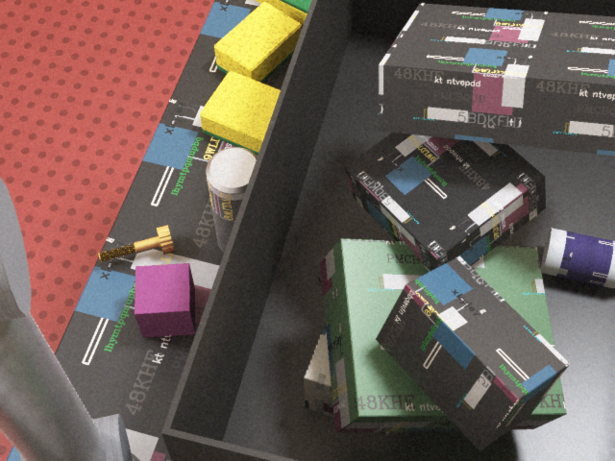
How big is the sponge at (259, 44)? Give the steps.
True size ≈ 9.3 cm
Endpoints: (231, 70), (290, 17)
Size in the image = √((290 - 231)² + (70 - 17)²) = 79 px
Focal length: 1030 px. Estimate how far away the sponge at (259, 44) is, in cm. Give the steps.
Distance from the camera = focal length × true size / size in the image = 1030 × 9.3 / 79 = 121.3 cm
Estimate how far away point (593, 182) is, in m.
1.110
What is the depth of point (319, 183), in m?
1.114
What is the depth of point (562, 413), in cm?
88.4
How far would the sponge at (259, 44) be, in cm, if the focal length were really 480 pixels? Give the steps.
Distance from the camera = focal length × true size / size in the image = 480 × 9.3 / 79 = 56.5 cm
